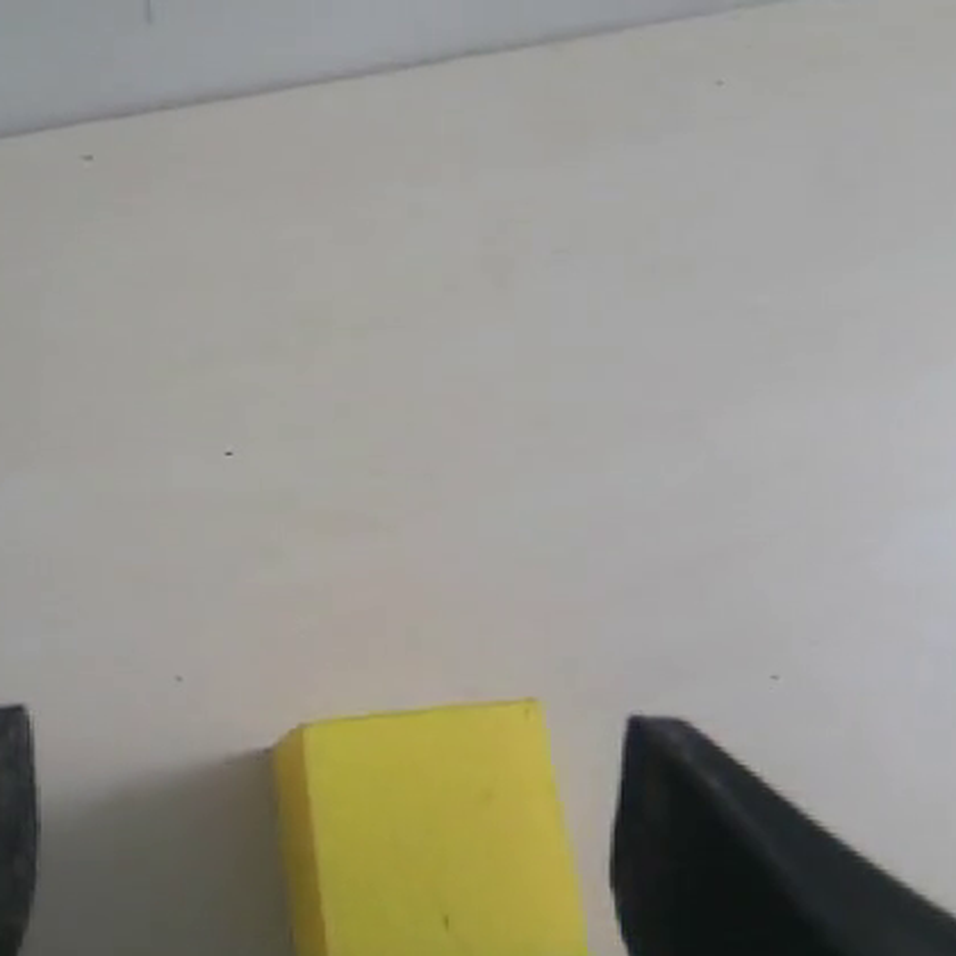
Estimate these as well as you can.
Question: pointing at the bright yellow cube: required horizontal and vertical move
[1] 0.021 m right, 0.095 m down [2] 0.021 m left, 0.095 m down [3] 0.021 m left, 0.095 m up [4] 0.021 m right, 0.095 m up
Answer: 1

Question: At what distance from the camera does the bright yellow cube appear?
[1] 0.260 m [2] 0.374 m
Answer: 1

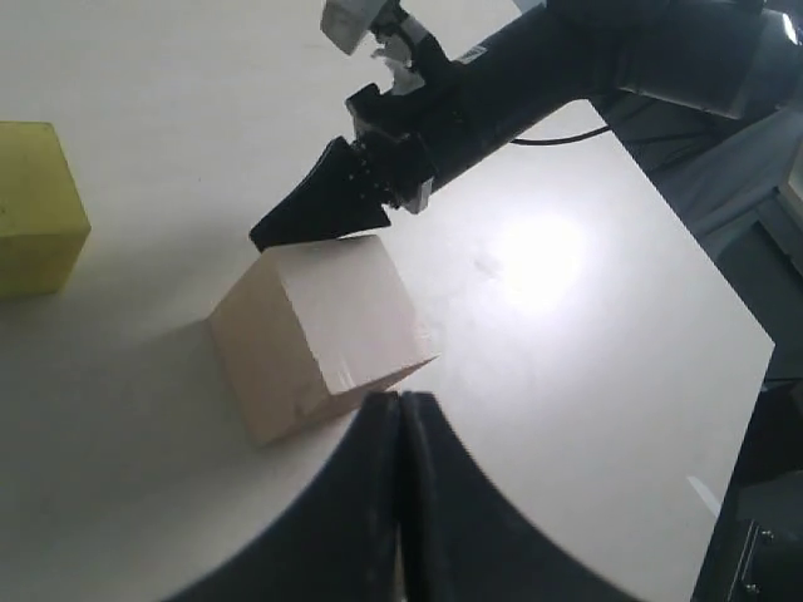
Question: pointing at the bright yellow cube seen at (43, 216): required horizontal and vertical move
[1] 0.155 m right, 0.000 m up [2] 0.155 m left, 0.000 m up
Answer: 2

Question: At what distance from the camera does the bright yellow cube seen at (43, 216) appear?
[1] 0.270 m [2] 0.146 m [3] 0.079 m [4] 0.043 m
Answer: 1

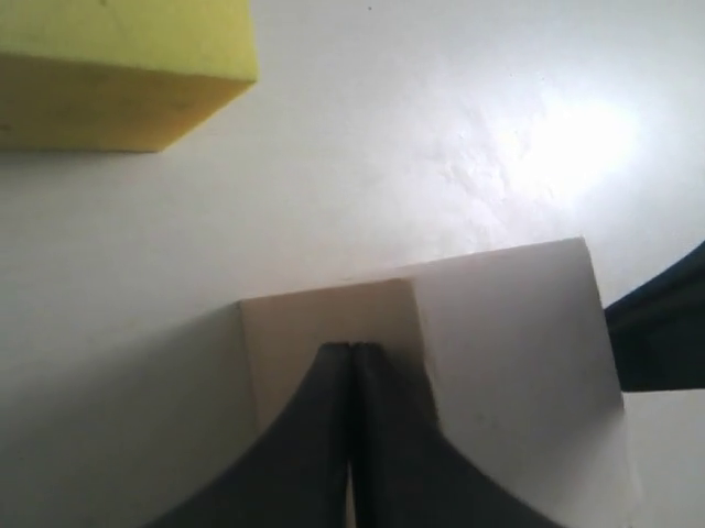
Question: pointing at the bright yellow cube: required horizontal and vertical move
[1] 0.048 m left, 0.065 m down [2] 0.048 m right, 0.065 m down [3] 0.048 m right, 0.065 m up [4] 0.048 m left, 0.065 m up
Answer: 4

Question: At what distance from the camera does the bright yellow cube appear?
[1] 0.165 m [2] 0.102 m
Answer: 2

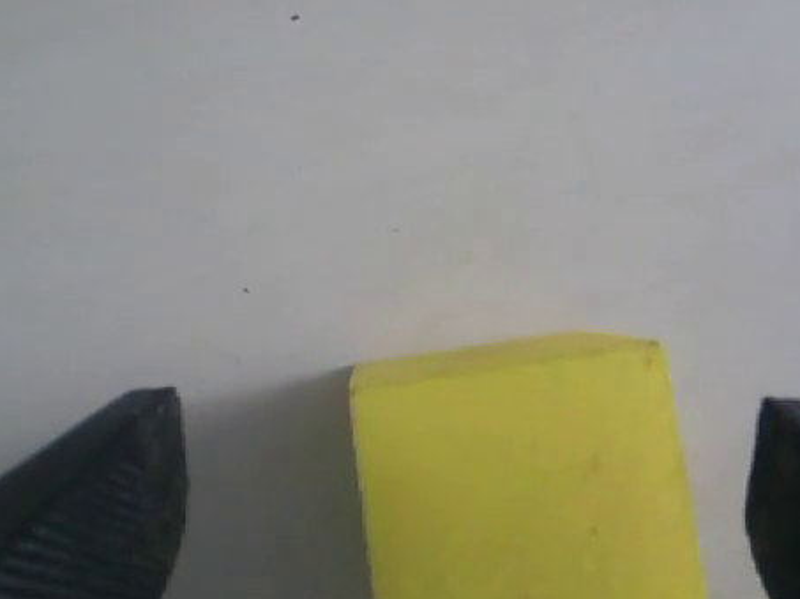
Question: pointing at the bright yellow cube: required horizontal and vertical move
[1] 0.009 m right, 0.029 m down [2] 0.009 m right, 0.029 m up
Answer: 1

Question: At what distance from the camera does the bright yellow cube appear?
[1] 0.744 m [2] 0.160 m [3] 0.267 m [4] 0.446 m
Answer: 2

